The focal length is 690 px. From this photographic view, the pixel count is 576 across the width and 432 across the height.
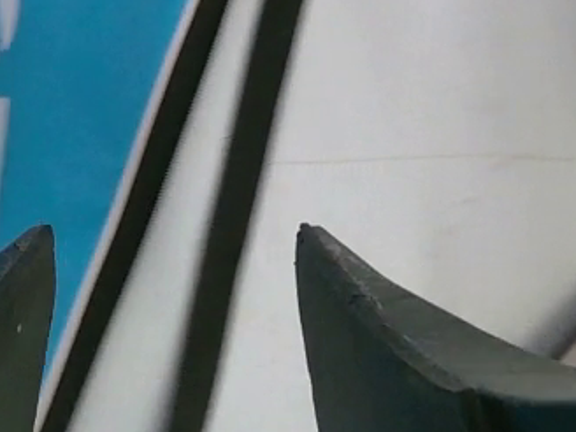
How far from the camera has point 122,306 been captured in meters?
0.298

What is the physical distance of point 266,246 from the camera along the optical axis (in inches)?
11.71

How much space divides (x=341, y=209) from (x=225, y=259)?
5.3 centimetres

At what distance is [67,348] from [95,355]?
0.013 meters

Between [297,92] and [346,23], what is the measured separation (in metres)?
0.035

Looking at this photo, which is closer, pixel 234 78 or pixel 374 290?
pixel 374 290

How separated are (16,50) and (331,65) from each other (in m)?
0.137

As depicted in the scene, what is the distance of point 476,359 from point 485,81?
22.7cm

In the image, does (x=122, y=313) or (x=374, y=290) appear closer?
(x=374, y=290)

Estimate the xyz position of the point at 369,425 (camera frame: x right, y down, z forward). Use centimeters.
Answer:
(1.1, 2.8, 9.8)

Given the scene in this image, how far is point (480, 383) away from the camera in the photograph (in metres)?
0.072

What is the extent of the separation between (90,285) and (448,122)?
0.543 feet

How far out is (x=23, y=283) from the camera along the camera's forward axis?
0.369 ft

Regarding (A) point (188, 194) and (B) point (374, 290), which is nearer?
(B) point (374, 290)

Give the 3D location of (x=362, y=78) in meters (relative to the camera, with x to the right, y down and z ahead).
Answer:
(0.031, -0.058, 0.293)

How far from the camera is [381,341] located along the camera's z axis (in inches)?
3.56

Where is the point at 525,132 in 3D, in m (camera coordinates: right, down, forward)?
(0.095, -0.034, 0.292)

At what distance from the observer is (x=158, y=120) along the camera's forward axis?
11.21 inches

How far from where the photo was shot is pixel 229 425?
0.303 metres

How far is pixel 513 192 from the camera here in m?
0.294

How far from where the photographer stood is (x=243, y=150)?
29.4 centimetres
